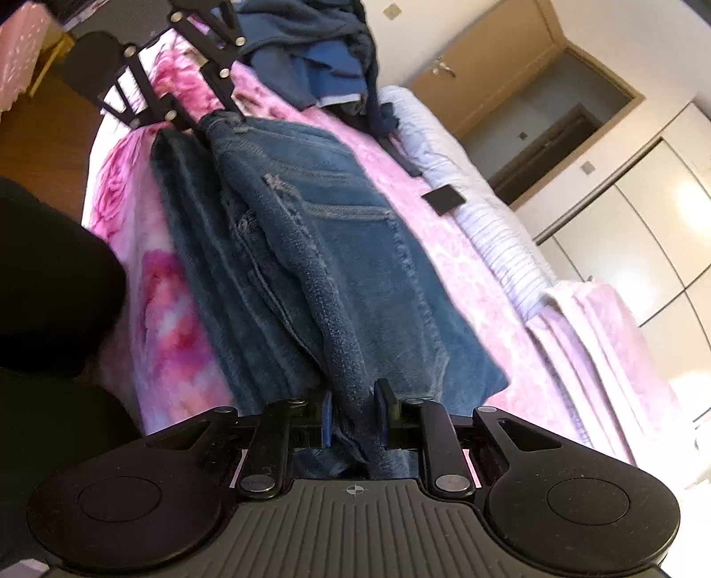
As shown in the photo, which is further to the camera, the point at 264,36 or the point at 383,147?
the point at 383,147

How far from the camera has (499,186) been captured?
295.3 cm

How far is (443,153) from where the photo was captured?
3.199 ft

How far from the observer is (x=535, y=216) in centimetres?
206.3

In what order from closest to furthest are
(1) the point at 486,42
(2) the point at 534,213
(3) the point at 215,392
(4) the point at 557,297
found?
(3) the point at 215,392 → (4) the point at 557,297 → (1) the point at 486,42 → (2) the point at 534,213

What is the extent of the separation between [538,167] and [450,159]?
2508mm

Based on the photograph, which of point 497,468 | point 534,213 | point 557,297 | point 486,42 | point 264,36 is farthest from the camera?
point 534,213

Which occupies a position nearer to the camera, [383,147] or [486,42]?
[383,147]

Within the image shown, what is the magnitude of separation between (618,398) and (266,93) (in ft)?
3.492

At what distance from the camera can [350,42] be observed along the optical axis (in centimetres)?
60.0

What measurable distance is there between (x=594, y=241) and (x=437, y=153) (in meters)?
1.672

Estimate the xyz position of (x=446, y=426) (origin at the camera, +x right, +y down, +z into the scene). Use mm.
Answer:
(25, 30, 81)

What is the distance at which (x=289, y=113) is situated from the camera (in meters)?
0.503

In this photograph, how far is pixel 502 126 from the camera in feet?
9.398

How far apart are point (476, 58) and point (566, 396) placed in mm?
2110

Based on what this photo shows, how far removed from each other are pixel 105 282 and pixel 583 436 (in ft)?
3.388

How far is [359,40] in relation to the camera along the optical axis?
0.597 meters

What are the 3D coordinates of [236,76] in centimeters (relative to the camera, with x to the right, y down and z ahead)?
(-19.7, -40.9, 44.7)

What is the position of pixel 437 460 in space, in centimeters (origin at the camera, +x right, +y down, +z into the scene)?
(1.9, 3.3, 6.6)

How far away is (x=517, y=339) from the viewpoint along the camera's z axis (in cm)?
70.5

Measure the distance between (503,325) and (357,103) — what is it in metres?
0.629

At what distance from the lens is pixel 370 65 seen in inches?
26.49

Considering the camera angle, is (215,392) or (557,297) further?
(557,297)
